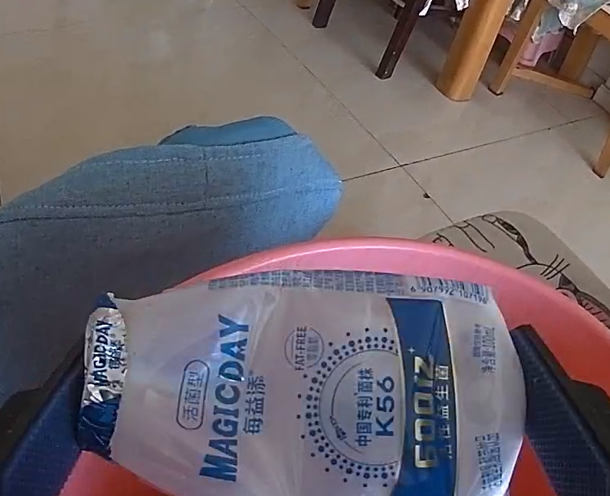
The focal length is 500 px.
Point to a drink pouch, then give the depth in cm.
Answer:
[307, 400], 9.3 cm

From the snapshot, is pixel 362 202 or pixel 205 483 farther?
pixel 362 202

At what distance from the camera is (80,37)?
1.175m

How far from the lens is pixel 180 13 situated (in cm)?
135.6

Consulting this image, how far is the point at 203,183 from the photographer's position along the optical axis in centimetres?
25.3

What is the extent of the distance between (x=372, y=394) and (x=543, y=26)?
1.532 metres

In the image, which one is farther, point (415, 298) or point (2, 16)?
point (2, 16)

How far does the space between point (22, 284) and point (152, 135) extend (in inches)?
32.85

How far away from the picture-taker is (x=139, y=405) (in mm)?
91

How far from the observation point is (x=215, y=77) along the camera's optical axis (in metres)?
1.164

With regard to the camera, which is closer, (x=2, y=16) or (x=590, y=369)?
(x=590, y=369)

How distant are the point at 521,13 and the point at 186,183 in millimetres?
1363

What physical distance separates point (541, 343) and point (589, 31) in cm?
193.5

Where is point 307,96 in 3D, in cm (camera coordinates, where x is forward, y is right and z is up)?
(118.4, 0.7, 36.8)

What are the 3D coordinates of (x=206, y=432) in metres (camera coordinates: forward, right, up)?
(0.089, -0.018, -0.035)

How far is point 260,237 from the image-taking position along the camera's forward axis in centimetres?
29.2

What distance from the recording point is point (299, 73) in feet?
4.087

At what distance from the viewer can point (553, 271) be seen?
0.561 m
